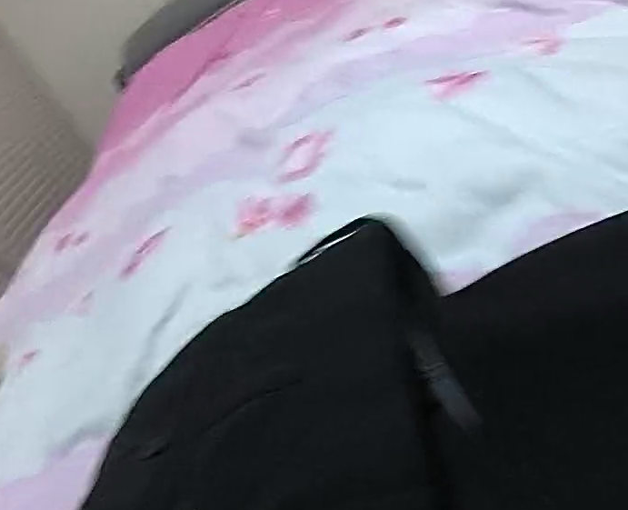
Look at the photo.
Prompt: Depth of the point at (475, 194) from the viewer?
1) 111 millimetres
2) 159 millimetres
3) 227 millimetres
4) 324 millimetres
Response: 4) 324 millimetres

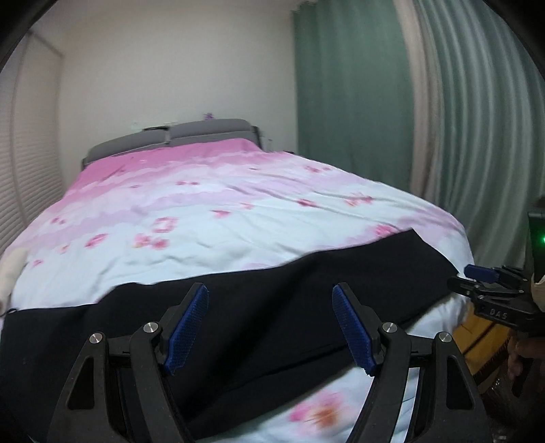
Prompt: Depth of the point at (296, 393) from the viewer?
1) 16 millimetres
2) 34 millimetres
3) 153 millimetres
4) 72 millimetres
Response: 3) 153 millimetres

